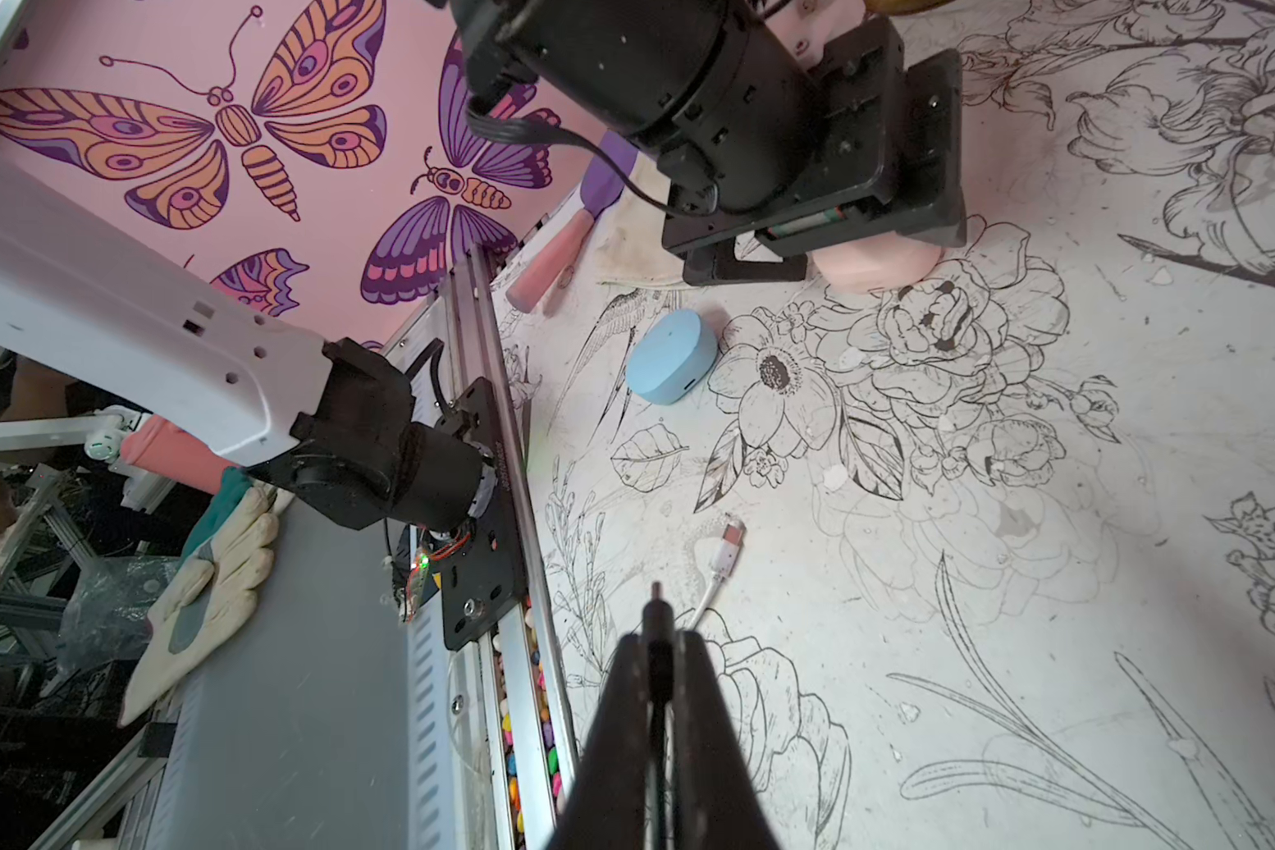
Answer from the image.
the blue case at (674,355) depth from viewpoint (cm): 32
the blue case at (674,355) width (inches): 2
